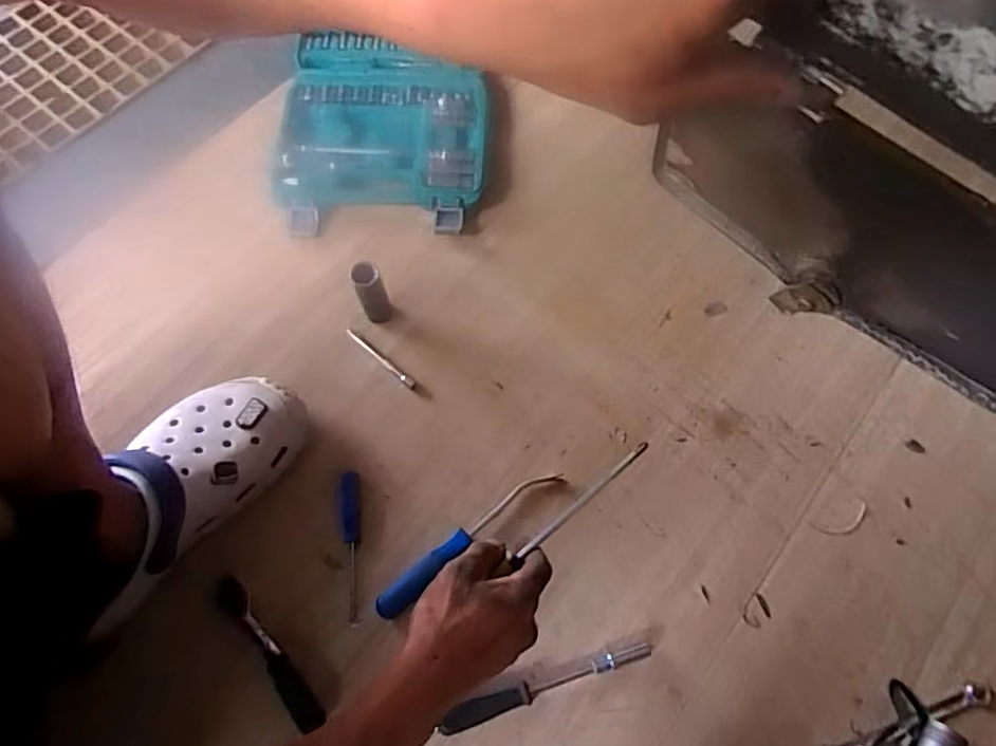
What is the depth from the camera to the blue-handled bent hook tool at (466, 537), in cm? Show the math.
Opposite edges: (378, 616), (558, 473)
Actual size parallel to the image plane: about 20.6 cm
Apparent size = sqrt((558 - 378)^2 + (616 - 473)^2) = 230 px
Focal length: about 620 px
Distance from the camera = focal length * actual size / apparent size = 620 * 20.6 / 230 = 55.5 cm
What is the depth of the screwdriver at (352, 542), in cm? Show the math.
Opposite edges: (350, 470), (349, 622)
Actual size parallel to the image plane: about 13.6 cm
Apparent size = sqrt((350 - 349)^2 + (622 - 470)^2) = 152 px
Distance from the camera = focal length * actual size / apparent size = 620 * 13.6 / 152 = 55.5 cm
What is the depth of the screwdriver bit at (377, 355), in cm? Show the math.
Opposite edges: (348, 328), (416, 388)
Actual size parallel to the image plane: about 9.4 cm
Apparent size = sqrt((416 - 348)^2 + (388 - 328)^2) = 91 px
Distance from the camera = focal length * actual size / apparent size = 620 * 9.4 / 91 = 64.0 cm
